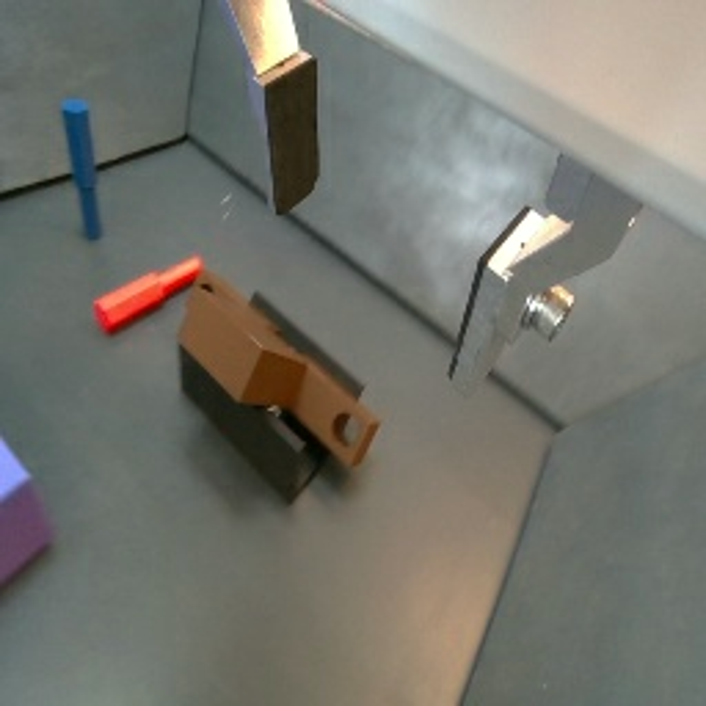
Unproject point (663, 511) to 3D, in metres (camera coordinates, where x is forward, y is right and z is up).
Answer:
(0.296, 0.221, -0.081)

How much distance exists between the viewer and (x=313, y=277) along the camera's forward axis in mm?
481

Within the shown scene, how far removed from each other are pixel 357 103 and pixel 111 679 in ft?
1.61

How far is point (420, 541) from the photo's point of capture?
12.62 inches

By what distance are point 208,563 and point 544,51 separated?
280mm

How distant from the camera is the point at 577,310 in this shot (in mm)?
431

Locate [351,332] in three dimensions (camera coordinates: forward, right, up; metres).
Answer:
(0.441, 0.007, 0.018)

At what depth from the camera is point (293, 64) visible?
0.474 feet

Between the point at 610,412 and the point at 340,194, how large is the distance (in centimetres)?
33.6

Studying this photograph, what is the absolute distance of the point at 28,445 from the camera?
0.30m

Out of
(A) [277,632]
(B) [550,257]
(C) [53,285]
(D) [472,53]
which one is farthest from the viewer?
(C) [53,285]

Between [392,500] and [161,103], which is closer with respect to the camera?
[392,500]

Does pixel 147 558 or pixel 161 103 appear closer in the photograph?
pixel 147 558

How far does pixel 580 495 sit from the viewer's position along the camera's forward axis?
1.109 ft

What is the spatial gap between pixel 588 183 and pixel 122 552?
0.29 metres

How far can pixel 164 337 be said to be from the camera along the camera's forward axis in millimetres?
381

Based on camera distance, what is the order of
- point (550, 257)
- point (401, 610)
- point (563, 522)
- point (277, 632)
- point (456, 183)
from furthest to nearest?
point (456, 183) > point (563, 522) > point (401, 610) > point (277, 632) > point (550, 257)

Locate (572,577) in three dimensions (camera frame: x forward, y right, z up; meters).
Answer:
(0.288, 0.153, -0.112)

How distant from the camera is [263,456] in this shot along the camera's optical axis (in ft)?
1.02

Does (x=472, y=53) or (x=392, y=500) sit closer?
(x=472, y=53)

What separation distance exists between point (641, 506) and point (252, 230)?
0.42 meters

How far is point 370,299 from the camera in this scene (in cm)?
48.1
